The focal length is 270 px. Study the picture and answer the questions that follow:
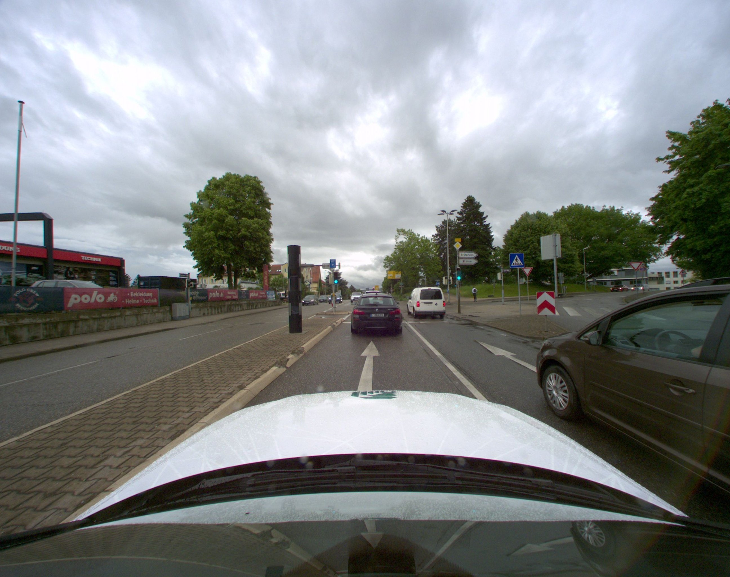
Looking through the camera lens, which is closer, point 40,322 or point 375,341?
point 375,341

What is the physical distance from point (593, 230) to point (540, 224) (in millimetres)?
18144

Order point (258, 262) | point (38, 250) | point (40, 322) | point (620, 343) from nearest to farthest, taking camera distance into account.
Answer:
point (620, 343) → point (40, 322) → point (38, 250) → point (258, 262)

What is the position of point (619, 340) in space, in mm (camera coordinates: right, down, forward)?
(2413, 509, 2643)

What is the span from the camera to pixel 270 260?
124ft

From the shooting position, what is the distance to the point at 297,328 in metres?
9.47

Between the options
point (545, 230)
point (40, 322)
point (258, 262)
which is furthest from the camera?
point (545, 230)

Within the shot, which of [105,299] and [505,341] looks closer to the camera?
[505,341]

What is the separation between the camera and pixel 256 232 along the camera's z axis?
34.1m

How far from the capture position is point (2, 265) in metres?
21.9

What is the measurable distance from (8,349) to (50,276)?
76.9ft

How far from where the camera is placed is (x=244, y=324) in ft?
48.0

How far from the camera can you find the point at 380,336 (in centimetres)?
923

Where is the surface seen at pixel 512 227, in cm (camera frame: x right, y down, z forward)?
(2729, -1121, 5221)

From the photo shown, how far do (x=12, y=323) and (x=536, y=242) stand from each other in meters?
55.7

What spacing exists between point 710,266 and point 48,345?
157 feet

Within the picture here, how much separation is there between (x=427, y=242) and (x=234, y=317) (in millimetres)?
37141

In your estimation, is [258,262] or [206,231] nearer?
[206,231]

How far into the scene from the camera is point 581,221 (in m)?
59.0

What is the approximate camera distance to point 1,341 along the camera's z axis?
9.22 meters

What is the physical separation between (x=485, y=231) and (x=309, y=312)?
46402mm

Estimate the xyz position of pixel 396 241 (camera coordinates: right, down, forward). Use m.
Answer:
(5.15, -8.75, 52.97)

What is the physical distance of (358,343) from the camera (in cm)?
802
